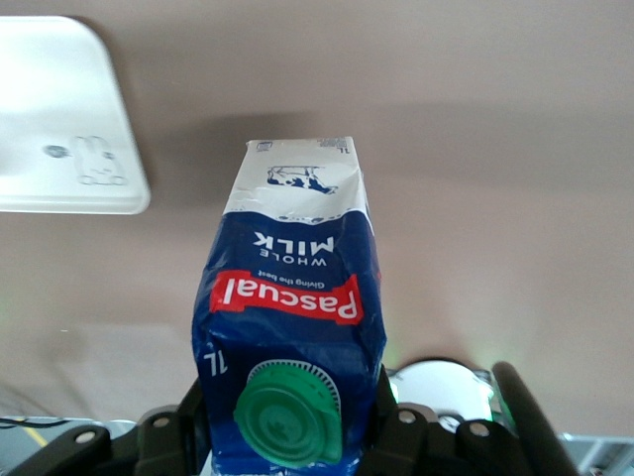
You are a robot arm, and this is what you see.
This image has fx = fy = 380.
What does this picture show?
A blue and white carton of Pascual whole milk appears upside down near a black gripper, with a plain pale surface behind it and part of a white object with a rabbit drawing at the left.
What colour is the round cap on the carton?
Green
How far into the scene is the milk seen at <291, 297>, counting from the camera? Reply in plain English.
From the lens, the milk seen at <291, 297> is about 135 mm away.
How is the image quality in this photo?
Slightly soft and grainy
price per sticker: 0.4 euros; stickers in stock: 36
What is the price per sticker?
Each sticker costs 0.4 euros.
